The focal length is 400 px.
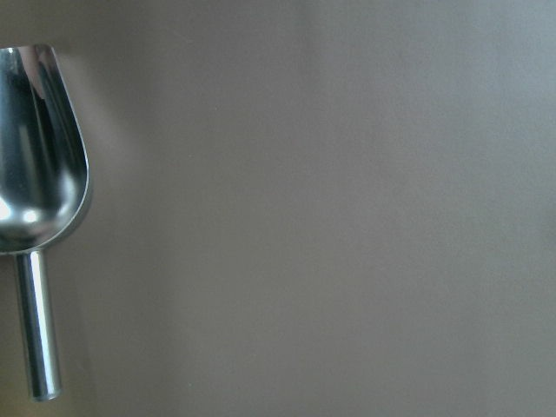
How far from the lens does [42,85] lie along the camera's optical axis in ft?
0.893

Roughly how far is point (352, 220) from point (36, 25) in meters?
0.272

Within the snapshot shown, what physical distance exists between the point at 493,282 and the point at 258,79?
9.77 inches

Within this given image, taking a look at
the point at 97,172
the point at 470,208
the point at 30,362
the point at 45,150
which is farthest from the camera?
the point at 470,208

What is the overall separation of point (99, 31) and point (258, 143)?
0.140 metres

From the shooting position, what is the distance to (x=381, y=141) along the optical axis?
0.311m

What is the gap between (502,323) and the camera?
1.087 ft

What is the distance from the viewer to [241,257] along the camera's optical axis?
0.311 meters

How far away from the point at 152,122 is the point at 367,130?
0.162m

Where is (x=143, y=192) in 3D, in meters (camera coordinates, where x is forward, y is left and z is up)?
(0.302, 0.102, 0.011)

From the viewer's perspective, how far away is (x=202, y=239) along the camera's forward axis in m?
0.308

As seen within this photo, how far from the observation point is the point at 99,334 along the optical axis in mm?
308

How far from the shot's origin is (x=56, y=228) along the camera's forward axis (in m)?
0.272

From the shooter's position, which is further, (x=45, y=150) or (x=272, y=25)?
(x=272, y=25)

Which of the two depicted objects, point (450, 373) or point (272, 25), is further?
point (450, 373)

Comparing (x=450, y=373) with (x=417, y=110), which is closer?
(x=417, y=110)

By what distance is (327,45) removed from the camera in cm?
30.2

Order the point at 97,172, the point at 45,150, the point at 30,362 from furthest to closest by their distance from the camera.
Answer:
1. the point at 97,172
2. the point at 45,150
3. the point at 30,362

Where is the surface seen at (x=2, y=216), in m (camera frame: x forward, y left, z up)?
(0.270, 0.187, -0.006)

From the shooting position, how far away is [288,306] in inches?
12.49

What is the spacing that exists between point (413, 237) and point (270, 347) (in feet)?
0.470

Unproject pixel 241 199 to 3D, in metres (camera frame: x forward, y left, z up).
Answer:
(0.308, 0.028, 0.006)
